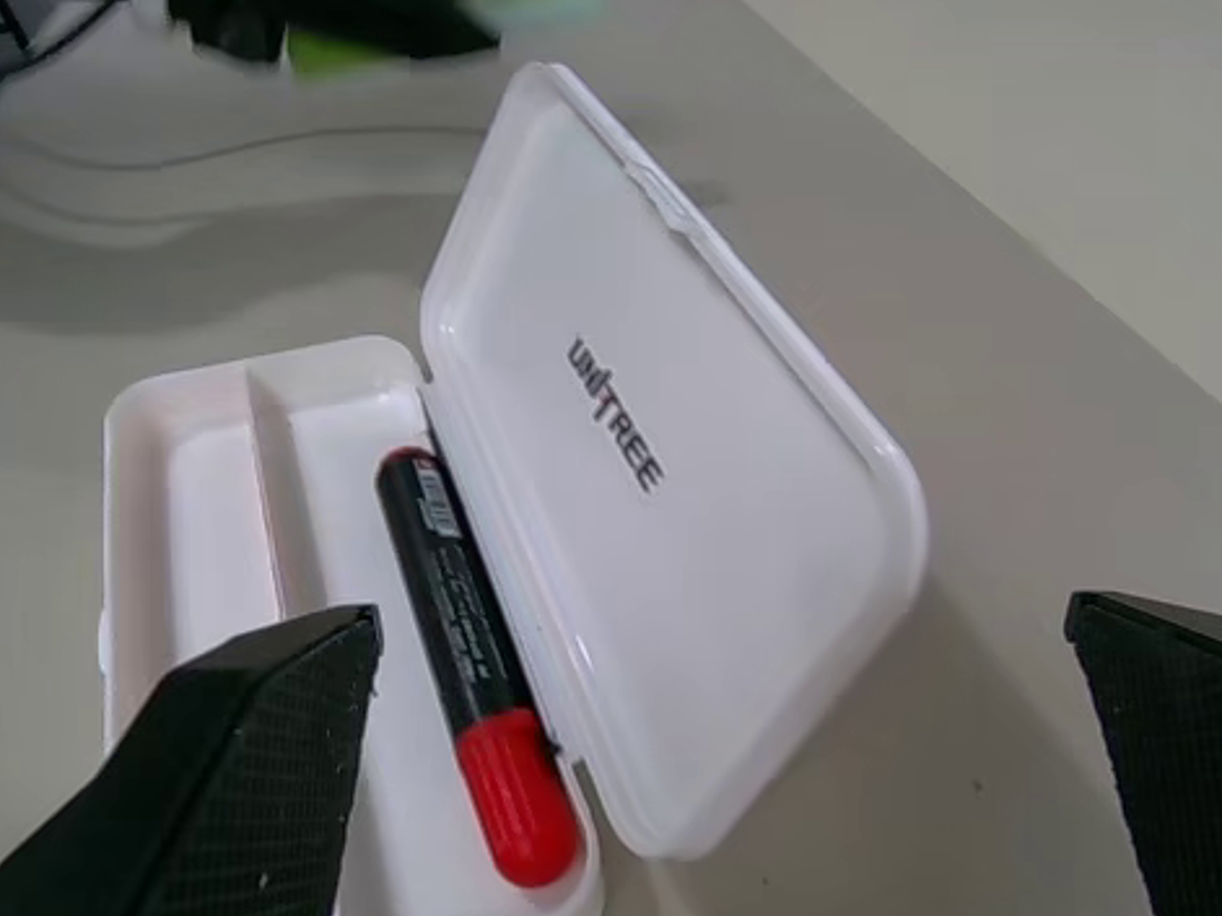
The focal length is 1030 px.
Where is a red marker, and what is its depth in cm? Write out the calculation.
Pixel: (517, 792)
Edges: (437, 681), (515, 653)
Size in pixels = √((515 - 437)² + (681 - 653)²) = 83 px
Real size ≈ 1.7 cm
Depth = focal length × real size / size in pixels = 1030 × 1.7 / 83 = 21.1 cm
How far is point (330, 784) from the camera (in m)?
0.086
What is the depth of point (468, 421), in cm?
26.1
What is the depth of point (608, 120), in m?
0.225
